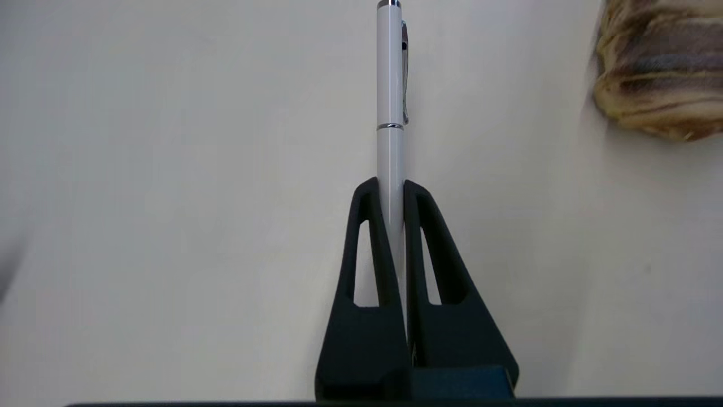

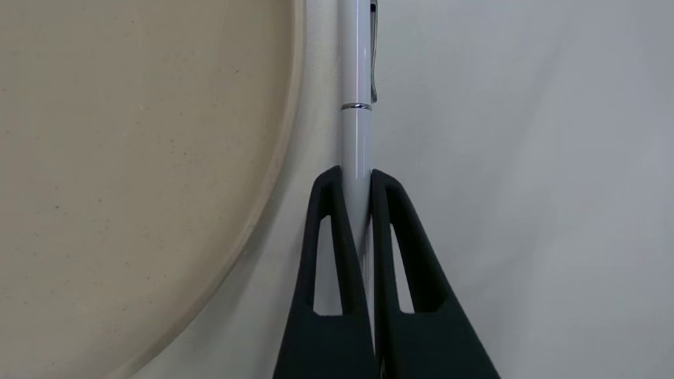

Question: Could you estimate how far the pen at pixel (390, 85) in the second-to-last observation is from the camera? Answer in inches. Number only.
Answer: 4.7

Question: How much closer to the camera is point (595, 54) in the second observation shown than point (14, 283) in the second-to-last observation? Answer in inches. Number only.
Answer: 1.2

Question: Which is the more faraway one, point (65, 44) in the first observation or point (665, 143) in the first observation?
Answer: point (65, 44) in the first observation

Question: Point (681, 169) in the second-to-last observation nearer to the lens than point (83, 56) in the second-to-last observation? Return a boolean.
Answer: True

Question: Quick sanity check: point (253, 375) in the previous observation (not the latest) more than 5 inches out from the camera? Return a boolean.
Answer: True

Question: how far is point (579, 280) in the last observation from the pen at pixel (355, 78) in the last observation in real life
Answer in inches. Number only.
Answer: 4.4

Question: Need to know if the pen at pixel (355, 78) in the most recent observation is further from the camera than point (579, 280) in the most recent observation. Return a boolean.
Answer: False

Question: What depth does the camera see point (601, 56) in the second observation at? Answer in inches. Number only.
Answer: 5.8

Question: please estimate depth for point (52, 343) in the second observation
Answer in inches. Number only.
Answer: 4.5

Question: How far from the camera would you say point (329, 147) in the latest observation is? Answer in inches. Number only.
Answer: 5.3

